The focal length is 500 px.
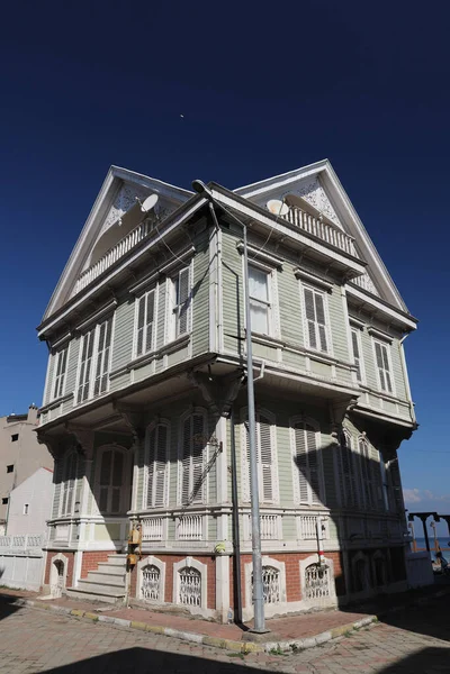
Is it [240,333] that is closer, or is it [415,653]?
[415,653]

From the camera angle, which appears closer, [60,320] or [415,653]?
[415,653]

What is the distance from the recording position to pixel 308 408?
15086 mm

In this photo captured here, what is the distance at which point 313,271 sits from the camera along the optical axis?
53.8 ft

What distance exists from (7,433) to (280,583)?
36.2 metres

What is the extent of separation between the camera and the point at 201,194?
13.5 meters

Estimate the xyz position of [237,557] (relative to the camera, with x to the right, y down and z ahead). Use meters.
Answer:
(0.30, 5.08, 11.39)

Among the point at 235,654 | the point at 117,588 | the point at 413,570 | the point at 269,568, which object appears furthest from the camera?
the point at 413,570

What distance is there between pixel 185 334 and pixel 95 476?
745 centimetres

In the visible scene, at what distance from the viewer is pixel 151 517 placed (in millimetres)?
13836

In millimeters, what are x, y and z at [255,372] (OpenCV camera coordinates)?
(801, 917, 12828)

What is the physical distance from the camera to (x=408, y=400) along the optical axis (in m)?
20.9

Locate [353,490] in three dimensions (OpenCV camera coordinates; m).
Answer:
(4.18, 4.98, 16.08)

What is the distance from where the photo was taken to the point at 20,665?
8.09 metres

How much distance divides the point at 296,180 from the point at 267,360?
7206mm

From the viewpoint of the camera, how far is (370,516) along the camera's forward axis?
16344 millimetres

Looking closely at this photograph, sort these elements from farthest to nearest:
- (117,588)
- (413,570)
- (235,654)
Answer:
(413,570) > (117,588) > (235,654)

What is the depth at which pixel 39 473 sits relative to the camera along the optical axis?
3002 centimetres

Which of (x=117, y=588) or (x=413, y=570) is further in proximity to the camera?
(x=413, y=570)

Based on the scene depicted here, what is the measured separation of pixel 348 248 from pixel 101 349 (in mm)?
9638

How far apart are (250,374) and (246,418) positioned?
7.19ft

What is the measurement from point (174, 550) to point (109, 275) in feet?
30.7

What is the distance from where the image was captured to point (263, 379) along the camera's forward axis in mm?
13438
